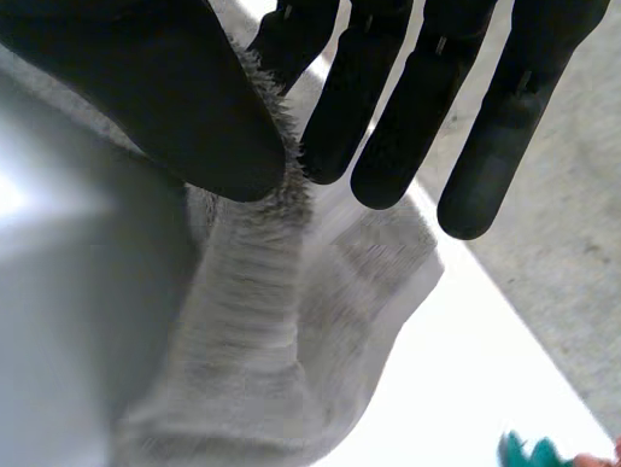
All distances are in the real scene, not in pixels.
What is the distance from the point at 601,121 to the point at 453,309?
0.262m

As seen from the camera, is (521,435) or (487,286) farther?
(487,286)

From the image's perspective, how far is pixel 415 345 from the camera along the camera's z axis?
0.980 ft

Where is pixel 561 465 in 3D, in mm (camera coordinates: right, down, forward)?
(149, 138, 281)

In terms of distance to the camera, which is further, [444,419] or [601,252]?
[601,252]

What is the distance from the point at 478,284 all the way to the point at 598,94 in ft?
0.740

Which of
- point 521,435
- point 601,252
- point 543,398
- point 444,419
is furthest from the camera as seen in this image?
point 601,252

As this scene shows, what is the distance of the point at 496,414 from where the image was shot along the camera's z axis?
1.071 feet

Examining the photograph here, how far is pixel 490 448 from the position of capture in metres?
0.291

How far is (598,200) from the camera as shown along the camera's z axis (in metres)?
0.484

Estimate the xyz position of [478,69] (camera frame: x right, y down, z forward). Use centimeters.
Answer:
(18.4, -18.1, 51.4)

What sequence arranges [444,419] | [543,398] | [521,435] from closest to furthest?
[444,419], [521,435], [543,398]

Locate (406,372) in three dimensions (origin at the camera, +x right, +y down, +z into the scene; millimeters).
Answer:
(55, 79, 272)

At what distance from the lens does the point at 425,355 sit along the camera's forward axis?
0.300 metres

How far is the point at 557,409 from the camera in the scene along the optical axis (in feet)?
1.451

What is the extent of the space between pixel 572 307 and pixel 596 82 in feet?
0.777

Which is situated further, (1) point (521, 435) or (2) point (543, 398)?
(2) point (543, 398)

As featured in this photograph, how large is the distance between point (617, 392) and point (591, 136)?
0.907ft

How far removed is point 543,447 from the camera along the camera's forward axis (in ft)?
1.095

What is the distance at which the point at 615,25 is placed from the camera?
44.9cm

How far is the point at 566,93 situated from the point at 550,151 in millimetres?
60

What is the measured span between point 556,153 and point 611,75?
0.089 m

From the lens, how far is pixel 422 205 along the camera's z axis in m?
0.523
